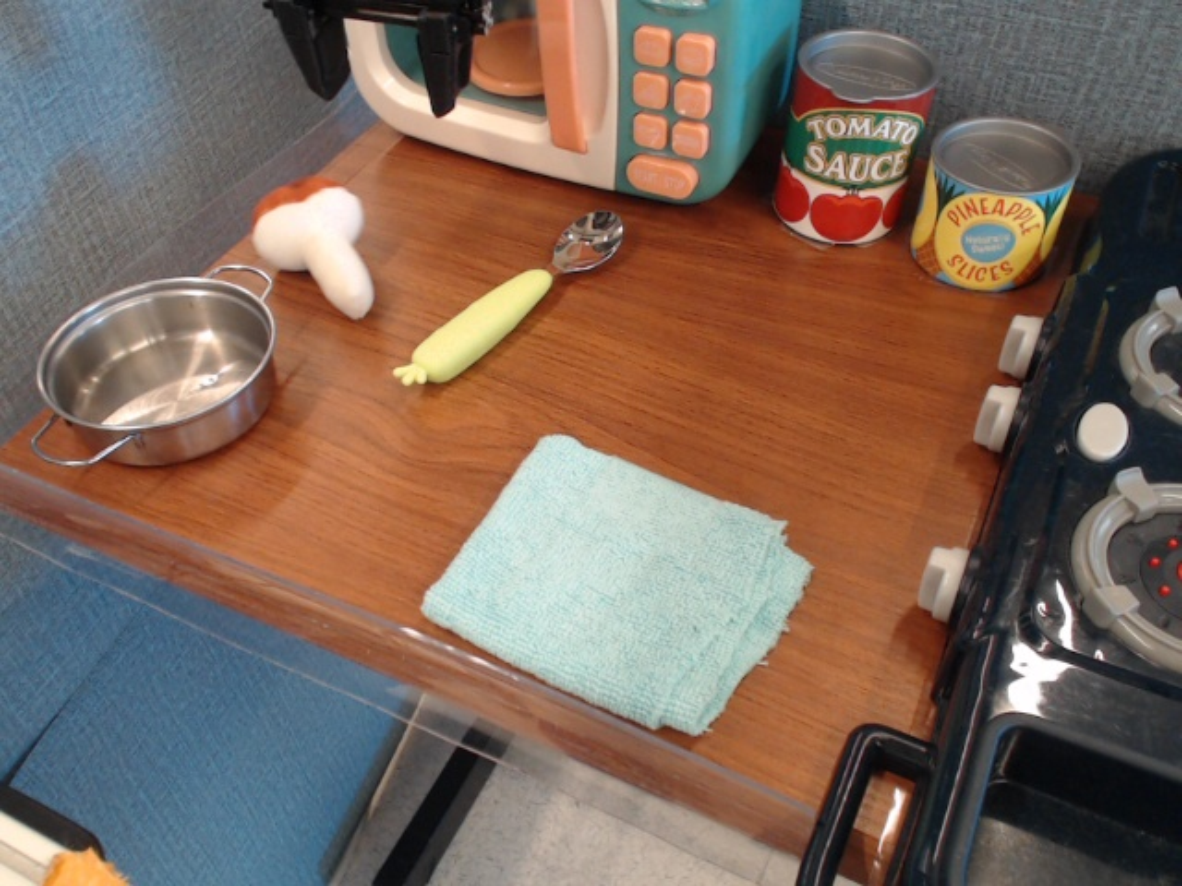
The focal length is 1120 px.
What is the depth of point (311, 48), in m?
0.479
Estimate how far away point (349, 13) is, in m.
0.471
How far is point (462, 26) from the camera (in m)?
0.461
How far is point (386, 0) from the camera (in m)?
0.463
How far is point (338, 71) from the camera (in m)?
0.506
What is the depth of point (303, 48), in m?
0.480
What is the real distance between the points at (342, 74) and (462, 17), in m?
0.081
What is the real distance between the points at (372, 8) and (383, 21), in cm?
0.7
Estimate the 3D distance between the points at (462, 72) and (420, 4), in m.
0.041
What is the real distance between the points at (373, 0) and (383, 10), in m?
0.005
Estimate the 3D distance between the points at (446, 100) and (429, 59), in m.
0.021
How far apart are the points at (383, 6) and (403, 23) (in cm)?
1.0
